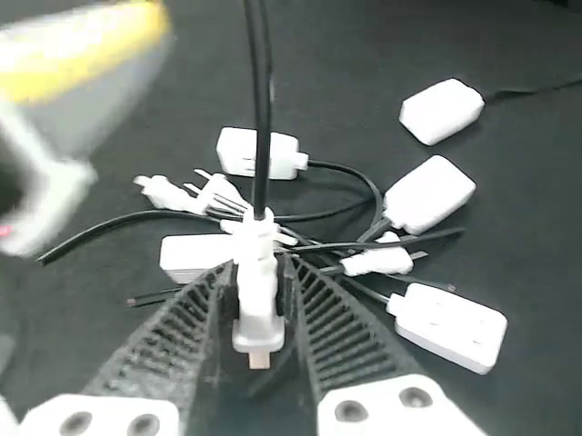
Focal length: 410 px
Find the difference in distance from the camera, point (416,15) versus point (363,412).
1) 11.4 inches
2) 24.7 inches
1
Find the difference in distance from the camera, point (349,163) versus the white plug at (255,313).
1) 6.5 inches
2) 9.5 inches
1
Find the difference in distance from the camera, point (162,151) versus point (82,379).
1) 3.0 inches
2) 5.6 inches
3) 10.5 inches
4) 19.8 inches
1
Find the difference in distance from the camera, point (169,28) versus point (33,318).
1) 5.0 inches
2) 7.5 inches
1
